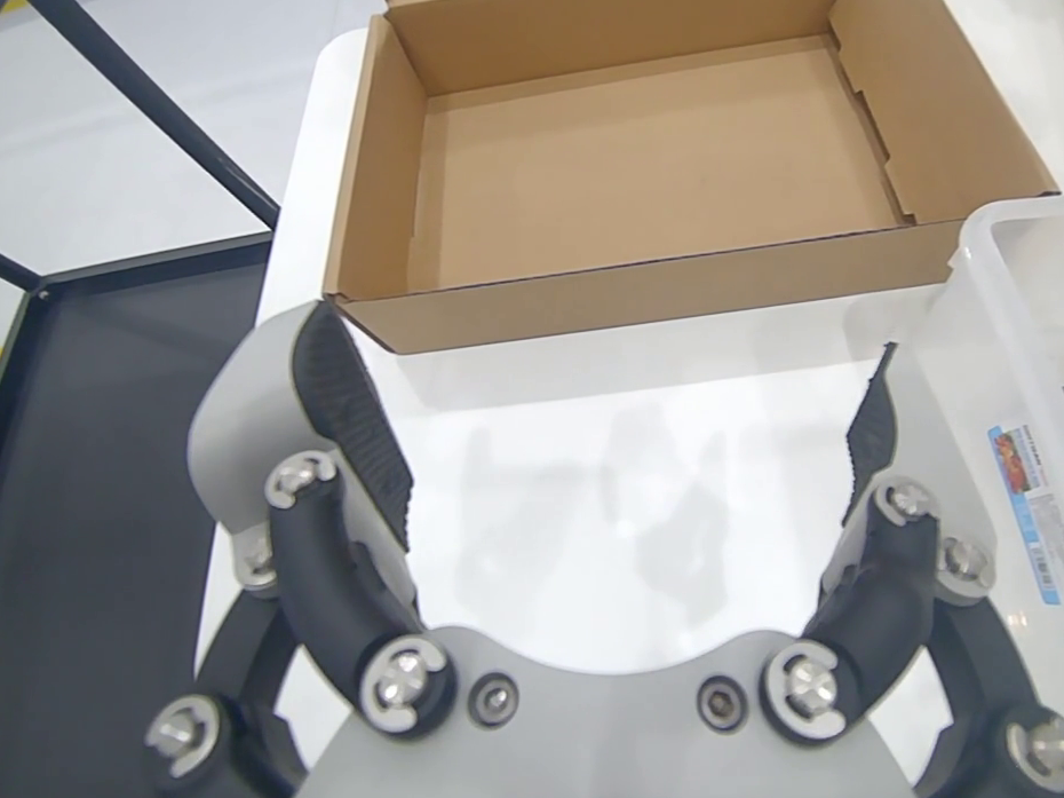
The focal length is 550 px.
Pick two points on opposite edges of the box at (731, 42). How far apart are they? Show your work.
True size ≈ 31.7 cm
Endpoints: (358, 93), (949, 13)
Apparent size = √((949 − 358)² + (93 − 13)²) = 596 px
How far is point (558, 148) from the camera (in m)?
0.351
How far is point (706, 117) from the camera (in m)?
0.350
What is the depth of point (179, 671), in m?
0.376
